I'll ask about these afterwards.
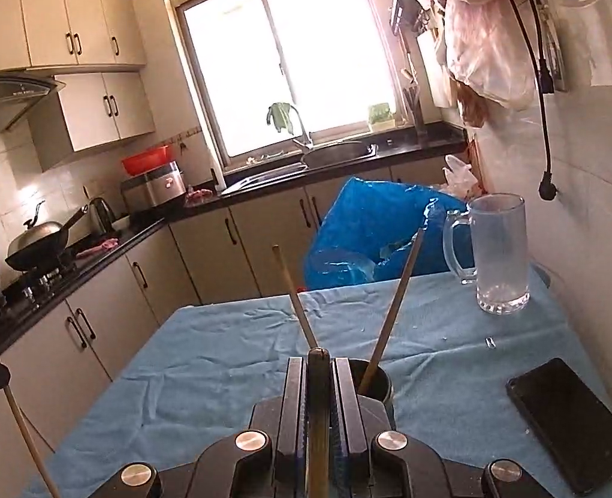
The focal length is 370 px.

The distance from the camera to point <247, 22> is 1907 millimeters.
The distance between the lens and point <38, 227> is 1212 millimeters.
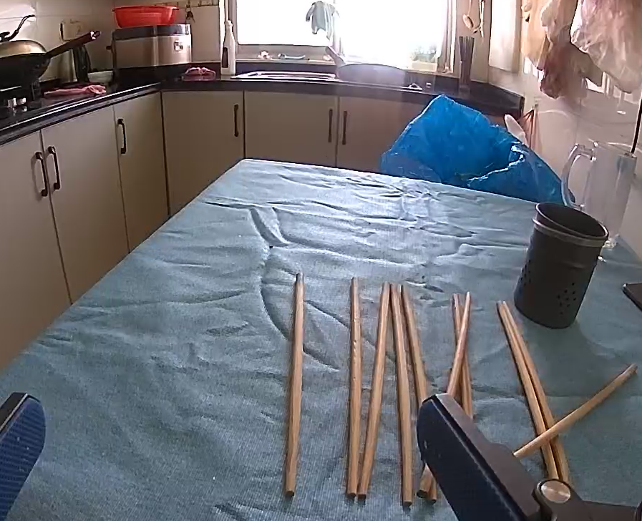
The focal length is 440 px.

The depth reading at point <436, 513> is 210 millimeters.
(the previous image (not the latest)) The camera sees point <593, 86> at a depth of 352 millimeters.
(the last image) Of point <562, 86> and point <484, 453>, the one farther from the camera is point <562, 86>.
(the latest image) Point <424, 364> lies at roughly 333 millimeters from the camera.
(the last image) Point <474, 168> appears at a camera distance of 997 millimeters.
